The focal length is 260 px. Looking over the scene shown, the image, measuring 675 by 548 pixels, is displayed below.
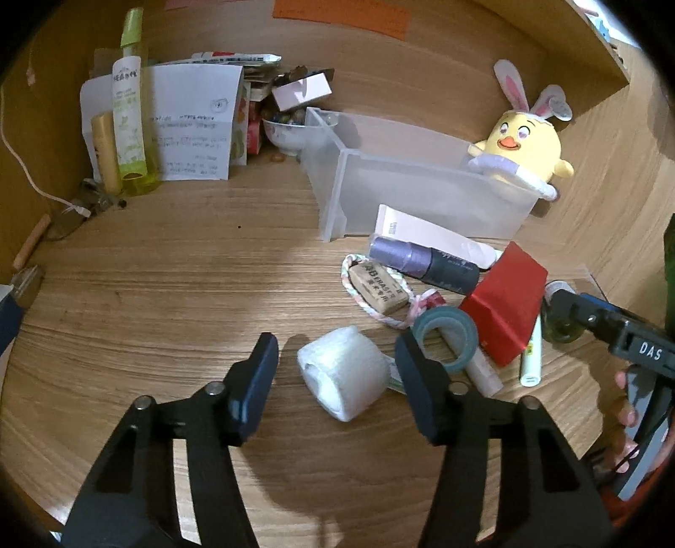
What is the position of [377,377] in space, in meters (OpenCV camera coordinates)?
(0.017, 0.043, 0.101)

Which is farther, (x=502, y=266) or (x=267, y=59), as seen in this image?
(x=267, y=59)

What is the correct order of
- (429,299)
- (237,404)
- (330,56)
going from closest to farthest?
1. (237,404)
2. (429,299)
3. (330,56)

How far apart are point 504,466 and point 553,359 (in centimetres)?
16.5

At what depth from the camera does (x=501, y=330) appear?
13.9 centimetres

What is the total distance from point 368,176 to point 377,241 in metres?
0.047

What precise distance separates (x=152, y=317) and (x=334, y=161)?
0.522 ft

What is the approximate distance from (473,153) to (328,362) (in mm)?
390

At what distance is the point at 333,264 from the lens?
7.47 inches

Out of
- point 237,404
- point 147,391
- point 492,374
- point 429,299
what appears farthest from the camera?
point 429,299

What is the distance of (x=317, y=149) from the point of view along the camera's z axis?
8.71 inches

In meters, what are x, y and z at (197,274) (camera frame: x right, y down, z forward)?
(-0.097, 0.001, 0.161)

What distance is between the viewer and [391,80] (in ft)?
1.068

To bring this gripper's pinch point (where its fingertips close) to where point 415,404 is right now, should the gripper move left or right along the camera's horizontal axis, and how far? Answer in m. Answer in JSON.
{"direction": "right", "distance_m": 0.028}

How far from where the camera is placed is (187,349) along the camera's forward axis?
0.402 ft

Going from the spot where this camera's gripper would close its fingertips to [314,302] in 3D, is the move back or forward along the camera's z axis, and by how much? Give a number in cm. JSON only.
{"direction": "forward", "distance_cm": 3.2}

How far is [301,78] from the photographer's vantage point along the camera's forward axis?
0.258 meters

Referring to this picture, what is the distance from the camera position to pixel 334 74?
31.0cm

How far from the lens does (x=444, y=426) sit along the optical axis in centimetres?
6.2

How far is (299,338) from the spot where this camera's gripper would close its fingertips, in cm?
2.4

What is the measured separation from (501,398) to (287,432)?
0.429 feet

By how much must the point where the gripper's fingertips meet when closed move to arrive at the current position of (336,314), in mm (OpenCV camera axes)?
(0, -10, 29)

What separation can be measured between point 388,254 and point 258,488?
159mm

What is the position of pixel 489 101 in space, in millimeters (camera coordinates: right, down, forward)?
(290, -329, 351)

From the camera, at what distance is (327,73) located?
282mm

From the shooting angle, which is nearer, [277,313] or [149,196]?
[277,313]

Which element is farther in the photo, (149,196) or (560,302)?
(149,196)
